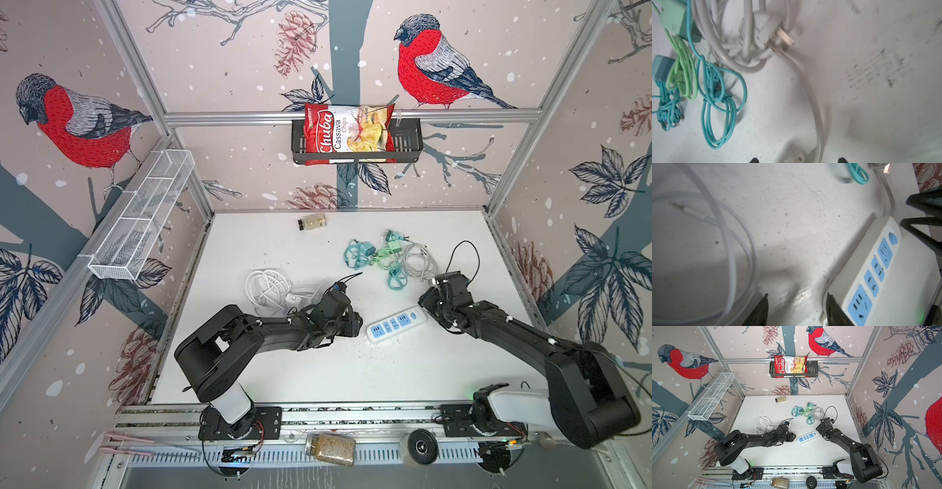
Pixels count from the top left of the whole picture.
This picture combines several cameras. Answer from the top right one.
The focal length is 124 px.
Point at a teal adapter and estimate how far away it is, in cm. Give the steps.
Pixel: (661, 68)
Endpoints: (655, 80), (665, 56)
Apparent size = √((665 - 655)² + (80 - 56)²) = 26 px
Physical size ≈ 4.2 cm
Distance from the camera = focal length · physical size / apparent size = 124 · 4.2 / 26 = 20.0 cm
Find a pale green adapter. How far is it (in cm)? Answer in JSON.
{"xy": [672, 16], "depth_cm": 17.5}
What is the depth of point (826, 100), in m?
0.12
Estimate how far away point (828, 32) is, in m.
0.12
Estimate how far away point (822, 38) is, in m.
0.12
